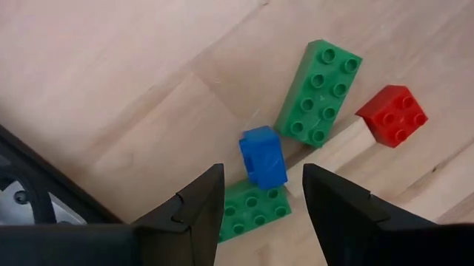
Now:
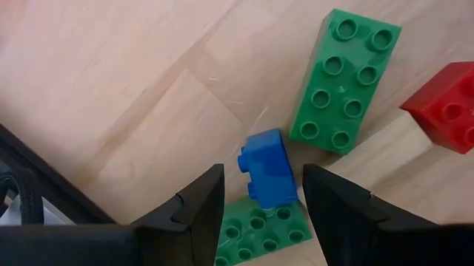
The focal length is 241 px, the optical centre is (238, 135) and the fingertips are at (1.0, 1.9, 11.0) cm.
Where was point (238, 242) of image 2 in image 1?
[234, 219]
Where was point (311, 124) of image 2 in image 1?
[299, 123]
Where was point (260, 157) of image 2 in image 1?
[261, 148]
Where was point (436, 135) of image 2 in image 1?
[378, 135]
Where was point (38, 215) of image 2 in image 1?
[47, 212]
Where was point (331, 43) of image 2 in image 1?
[317, 65]
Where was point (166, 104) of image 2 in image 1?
[172, 100]
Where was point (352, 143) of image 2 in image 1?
[325, 139]
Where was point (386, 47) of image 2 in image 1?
[353, 71]
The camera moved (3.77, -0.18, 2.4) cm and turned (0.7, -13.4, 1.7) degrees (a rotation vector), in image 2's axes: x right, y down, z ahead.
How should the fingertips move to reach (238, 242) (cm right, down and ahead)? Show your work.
Same point in image 1: (234, 219)
Lens distortion: small
Corrected for the turn = (234, 219) rotated by (-0.7, 13.4, -1.7) degrees = (294, 224)
Parallax in x = 294 − 238 = 56 px
Pixels from centre = 294 − 238 = 56 px
Depth = (focal length × move right − pixels from centre × move ahead) / parallax = (241 × 3.77 − 56 × 2.4) / 56 = (908.57 − 134.4) / 56 = 774.17 / 56 = 13.8 cm
Right of the camera = (x − centre x) × depth / focal length = (238 − 238) × 13.8 / 241 = 0.0 cm
Down from the camera = (y − centre y) × depth / focal length = (242 − 135) × 13.8 / 241 = 6.1 cm
Offset = (right, down, depth) − fingertips = (0.0, 6.1, 13.8) − (1.0, 1.9, 11.0) = (-1.0, 4.2, 2.8) cm
Would the fingertips close on that exact spot? no
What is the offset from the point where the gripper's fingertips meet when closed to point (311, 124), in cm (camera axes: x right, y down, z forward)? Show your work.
Same point in image 1: (299, 123)
Lens distortion: small
Corrected for the turn = (299, 123) rotated by (-0.7, 13.4, -1.7) degrees = (364, 122)
Parallax in x = 364 − 311 = 53 px
Pixels from centre = 364 − 238 = 126 px
Depth = (focal length × move right − pixels from centre × move ahead) / parallax = (241 × 3.77 − 126 × 2.4) / 53 = (908.57 − 302.4) / 53 = 606.17 / 53 = 11.4 cm
Right of the camera = (x − centre x) × depth / focal length = (311 − 238) × 11.4 / 241 = 3.5 cm
Down from the camera = (y − centre y) × depth / focal length = (124 − 135) × 11.4 / 241 = -0.5 cm
Offset = (right, down, depth) − fingertips = (3.5, -0.5, 11.4) − (1.0, 1.9, 11.0) = (2.5, -2.4, 0.4) cm
Would the fingertips close on that exact spot? no
